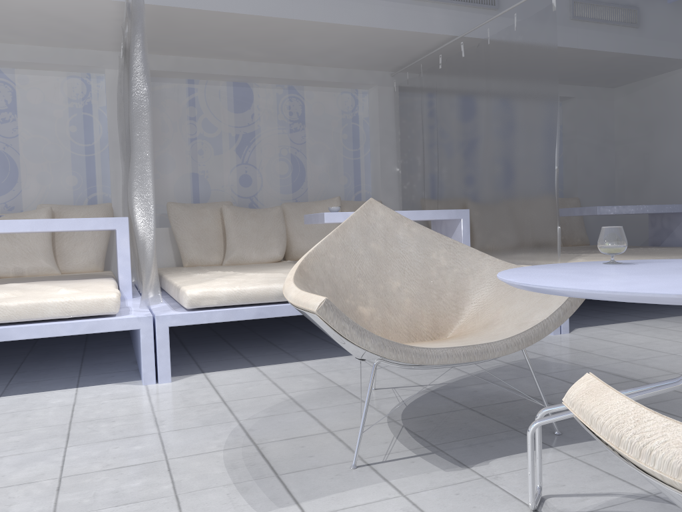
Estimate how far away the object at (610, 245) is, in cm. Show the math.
Edge pixels: (612, 226), (612, 263)
True size ≈ 9.3 cm
Size in pixels = 263 - 226 = 37 px
Focal length ≈ 590 px
Distance from the camera = focal length * true size / size in pixels = 590 * 9.3 / 37 = 148.3 cm
